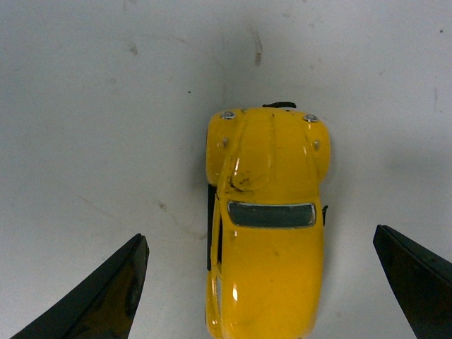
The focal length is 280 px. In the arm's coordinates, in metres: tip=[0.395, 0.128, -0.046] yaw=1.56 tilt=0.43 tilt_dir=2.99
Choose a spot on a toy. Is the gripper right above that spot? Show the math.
Toy: at (267, 155)
Spot straight below the gripper: (248, 235)
Error right in the image ≈ 0.005 m
Error up in the image ≈ 0.029 m
Image right, in the arm's axes = (cos(yaw), sin(yaw)) = (cos(1.56), sin(1.56)) = (0.011, 1.000)
Image up, in the arm's axes = (-sin(yaw), cos(yaw)) = (-1.000, 0.011)
Move = error right × image right + error up × image up = 0.005 × (0.011, 1.000) + 0.029 × (-1.000, 0.011) = (-0.029, 0.005) m
New position = tip + move = (0.395, 0.128) + (-0.029, 0.005) = (0.366, 0.133) m
Distance to move = √((-0.029)² + 0.005²) = 0.029 m
Lined up (within 0.02 m)? 0.029 ≥ 0.02, so no
